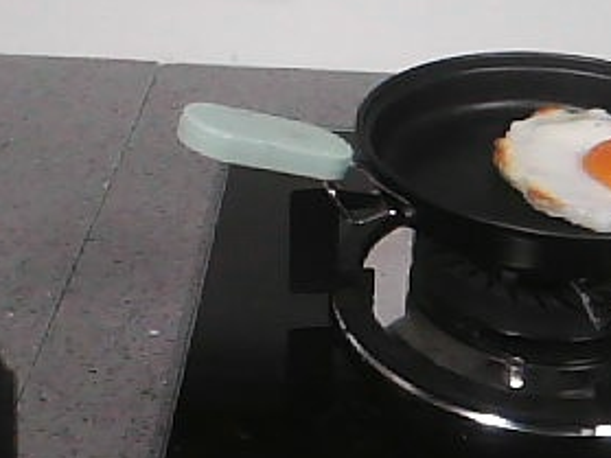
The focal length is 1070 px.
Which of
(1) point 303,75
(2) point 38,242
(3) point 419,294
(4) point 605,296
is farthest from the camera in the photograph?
(1) point 303,75

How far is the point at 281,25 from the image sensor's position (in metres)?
0.70

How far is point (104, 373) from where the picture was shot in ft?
1.44

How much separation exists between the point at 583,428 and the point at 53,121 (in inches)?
14.43

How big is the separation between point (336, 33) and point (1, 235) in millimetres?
276

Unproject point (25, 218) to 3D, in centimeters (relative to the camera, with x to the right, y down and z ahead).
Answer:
(-13.7, -0.6, 53.8)

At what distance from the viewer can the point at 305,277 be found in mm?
452

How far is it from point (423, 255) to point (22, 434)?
17.2 centimetres

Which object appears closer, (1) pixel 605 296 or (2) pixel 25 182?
(1) pixel 605 296

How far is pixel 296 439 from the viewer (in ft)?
1.32

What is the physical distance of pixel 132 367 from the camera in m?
0.44

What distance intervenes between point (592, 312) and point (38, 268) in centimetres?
25.4

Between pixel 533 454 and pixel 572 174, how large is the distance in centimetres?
11.2

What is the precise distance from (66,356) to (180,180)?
0.502 feet

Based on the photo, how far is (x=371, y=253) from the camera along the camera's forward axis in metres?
0.48

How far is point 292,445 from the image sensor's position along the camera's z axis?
1.305 ft

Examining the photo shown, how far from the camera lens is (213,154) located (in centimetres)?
36.6

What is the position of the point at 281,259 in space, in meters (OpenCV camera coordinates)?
(-0.011, 0.014, 0.506)

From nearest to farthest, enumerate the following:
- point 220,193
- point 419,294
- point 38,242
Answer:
point 419,294
point 38,242
point 220,193

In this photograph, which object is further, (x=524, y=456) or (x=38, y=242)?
(x=38, y=242)

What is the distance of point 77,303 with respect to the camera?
0.48 m

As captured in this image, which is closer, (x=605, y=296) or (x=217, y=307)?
(x=605, y=296)

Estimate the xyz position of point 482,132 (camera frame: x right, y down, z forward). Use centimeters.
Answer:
(8.2, -4.5, 49.1)
